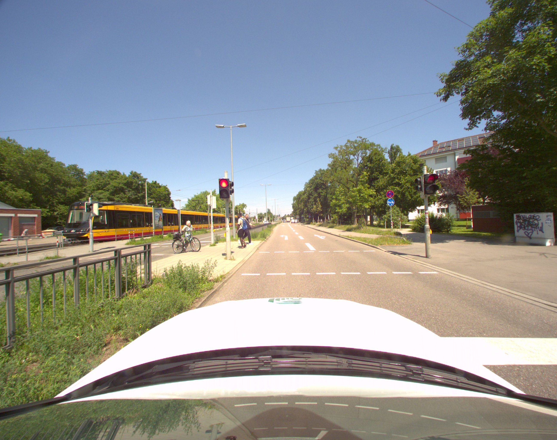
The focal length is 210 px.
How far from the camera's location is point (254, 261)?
7.61m

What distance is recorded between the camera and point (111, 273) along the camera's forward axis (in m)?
3.80

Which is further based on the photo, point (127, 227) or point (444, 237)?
point (127, 227)

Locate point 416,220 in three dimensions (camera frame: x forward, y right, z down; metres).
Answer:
(18.44, 11.84, 0.15)

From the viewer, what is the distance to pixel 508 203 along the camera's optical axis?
11470 mm

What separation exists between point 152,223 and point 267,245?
1288 centimetres

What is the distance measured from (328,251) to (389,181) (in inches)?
1098

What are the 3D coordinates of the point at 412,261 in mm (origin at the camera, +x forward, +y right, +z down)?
(7274, 4555, 1482)

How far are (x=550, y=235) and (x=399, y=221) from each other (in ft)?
51.1

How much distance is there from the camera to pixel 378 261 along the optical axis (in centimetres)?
735

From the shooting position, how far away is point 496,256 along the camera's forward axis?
699cm

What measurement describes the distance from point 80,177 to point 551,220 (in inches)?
3768

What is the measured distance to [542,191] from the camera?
9.65m

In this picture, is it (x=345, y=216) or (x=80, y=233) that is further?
(x=345, y=216)

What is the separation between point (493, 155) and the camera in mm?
12078

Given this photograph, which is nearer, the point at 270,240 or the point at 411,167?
the point at 270,240

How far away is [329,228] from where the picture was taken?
30339mm

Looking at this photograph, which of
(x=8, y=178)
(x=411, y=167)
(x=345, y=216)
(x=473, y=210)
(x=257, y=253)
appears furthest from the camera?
(x=8, y=178)

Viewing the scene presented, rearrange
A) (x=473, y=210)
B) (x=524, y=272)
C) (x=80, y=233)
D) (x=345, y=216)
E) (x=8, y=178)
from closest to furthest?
(x=524, y=272)
(x=80, y=233)
(x=473, y=210)
(x=345, y=216)
(x=8, y=178)

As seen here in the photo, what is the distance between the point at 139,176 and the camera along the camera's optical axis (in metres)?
56.4

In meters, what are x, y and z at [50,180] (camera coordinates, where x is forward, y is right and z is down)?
(57.15, -63.66, -10.33)

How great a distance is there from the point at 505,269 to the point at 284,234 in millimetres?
17125

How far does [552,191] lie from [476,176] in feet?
9.92
